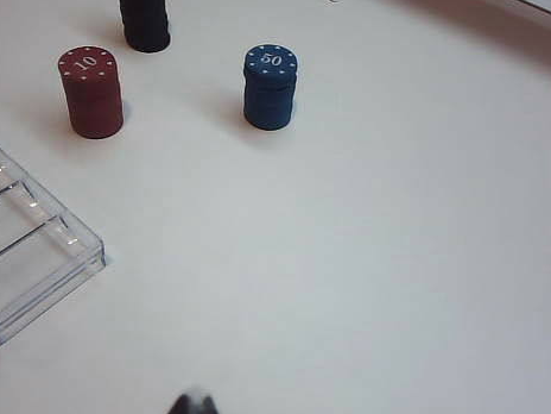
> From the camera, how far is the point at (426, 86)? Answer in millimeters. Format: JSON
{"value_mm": 485}
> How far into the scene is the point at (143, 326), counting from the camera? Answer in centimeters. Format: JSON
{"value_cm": 30.8}
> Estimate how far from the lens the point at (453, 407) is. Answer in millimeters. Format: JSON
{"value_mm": 305}
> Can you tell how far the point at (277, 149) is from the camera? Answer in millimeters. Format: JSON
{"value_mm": 413}
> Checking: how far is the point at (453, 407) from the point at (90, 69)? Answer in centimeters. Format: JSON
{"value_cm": 30.7}
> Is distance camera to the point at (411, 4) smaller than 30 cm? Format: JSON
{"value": false}
